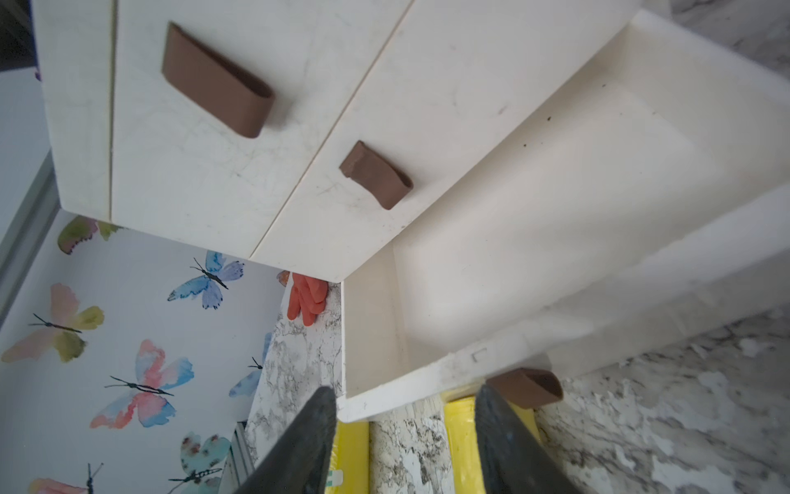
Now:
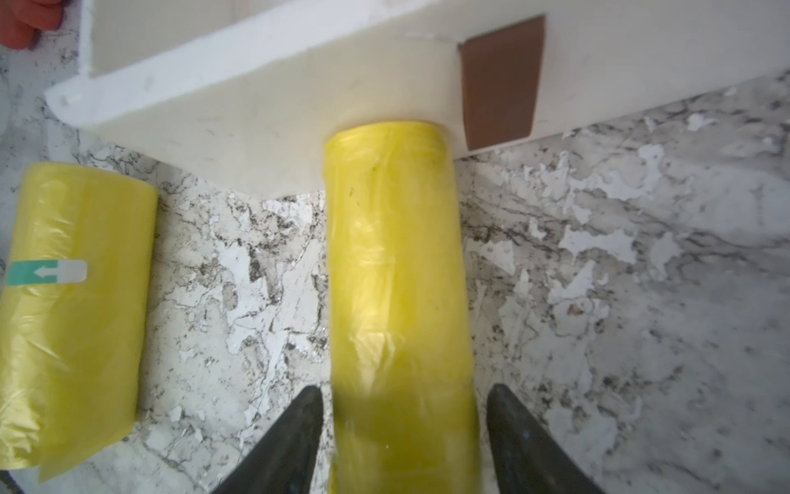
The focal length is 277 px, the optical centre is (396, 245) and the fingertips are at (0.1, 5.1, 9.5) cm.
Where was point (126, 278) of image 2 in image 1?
[358, 478]
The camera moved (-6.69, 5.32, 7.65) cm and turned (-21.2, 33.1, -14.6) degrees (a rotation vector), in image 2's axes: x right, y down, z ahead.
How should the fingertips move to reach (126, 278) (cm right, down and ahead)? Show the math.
Same point in image 1: (358, 478)
Lens distortion: small, but non-square pixels can throw off triangulation
Estimated depth ≈ 14.5 cm
Right of the camera = (x − centre x) × depth ÷ focal length = (126 − 396) × 14.5 ÷ 277 = -14.1 cm
Down from the camera = (y − centre y) × depth ÷ focal length = (278 − 245) × 14.5 ÷ 277 = 1.7 cm
Offset = (right, down, depth) − fingertips = (-14.1, 1.7, 14.5) − (0.1, 5.1, 9.5) = (-14.2, -3.4, 5.0) cm
Between the fingers? no
